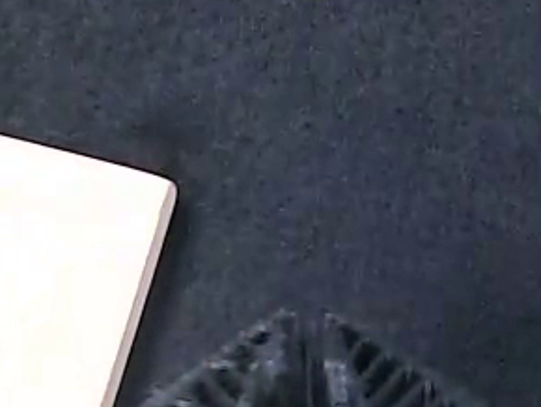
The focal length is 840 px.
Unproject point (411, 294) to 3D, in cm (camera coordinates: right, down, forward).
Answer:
(2.8, 1.8, 16.5)

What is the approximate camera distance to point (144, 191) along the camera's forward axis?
16.6cm

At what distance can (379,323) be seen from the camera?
0.537ft

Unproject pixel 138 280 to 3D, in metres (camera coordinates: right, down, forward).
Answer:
(-0.025, 0.015, 0.165)

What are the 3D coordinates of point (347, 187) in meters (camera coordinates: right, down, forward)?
(0.015, -0.003, 0.169)

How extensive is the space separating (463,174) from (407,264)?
22mm

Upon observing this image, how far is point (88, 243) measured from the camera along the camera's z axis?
0.167 metres

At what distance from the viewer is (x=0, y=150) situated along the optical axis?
17.0 cm

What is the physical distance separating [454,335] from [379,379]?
0.168 ft

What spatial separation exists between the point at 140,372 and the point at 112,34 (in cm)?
6.8

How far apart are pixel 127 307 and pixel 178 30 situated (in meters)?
0.057

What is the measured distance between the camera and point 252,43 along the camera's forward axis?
176 mm

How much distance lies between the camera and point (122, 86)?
0.575 ft

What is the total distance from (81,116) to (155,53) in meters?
0.019

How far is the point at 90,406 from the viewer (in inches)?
6.35

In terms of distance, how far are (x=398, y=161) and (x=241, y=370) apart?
6.8cm

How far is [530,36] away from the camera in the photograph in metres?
0.175

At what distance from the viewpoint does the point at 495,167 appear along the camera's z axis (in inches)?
6.66
